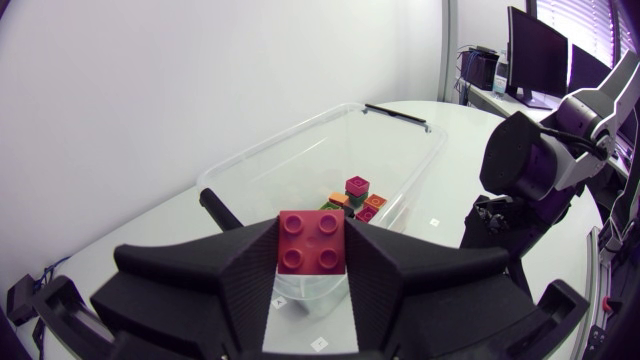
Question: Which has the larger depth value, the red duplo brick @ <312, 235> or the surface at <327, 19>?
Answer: The surface at <327, 19>.

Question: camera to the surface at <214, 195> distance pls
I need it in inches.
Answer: 7.8 inches.

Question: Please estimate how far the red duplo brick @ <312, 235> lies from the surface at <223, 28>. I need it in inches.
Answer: 20.3 inches.

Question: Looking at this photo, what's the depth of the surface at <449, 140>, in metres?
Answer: 0.583 metres.

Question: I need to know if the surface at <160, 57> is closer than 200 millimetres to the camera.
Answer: No.

